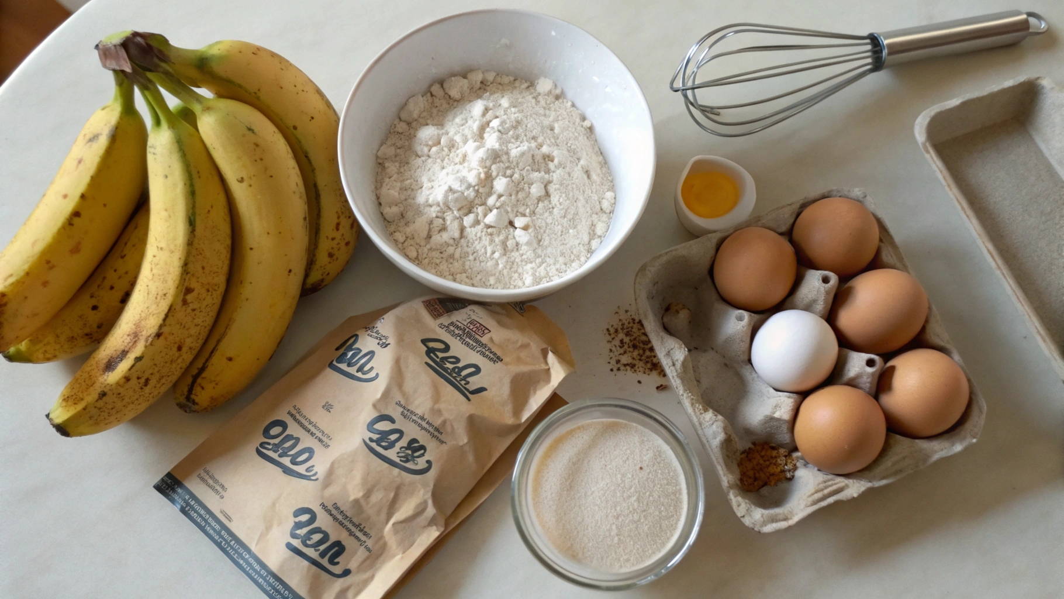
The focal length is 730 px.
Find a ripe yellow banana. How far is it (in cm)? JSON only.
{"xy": [159, 283], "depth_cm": 34.2}
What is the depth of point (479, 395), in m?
0.378
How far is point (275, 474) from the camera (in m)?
0.366
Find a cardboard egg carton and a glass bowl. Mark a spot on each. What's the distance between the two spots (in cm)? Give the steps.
Cardboard egg carton: pixel (756, 405), depth ≈ 38.9 cm
Glass bowl: pixel (534, 528), depth ≈ 36.5 cm
Gap across the image ≈ 13.3 cm
Depth gap = 38.9 - 36.5 = 2.4 cm
Straight-line distance = √(gap across the image² + depth gap²) = √(13.3² + 2.4²) = 13.5 cm
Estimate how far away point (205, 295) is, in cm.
35.0
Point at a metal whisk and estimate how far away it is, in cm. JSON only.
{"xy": [813, 58], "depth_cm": 47.8}
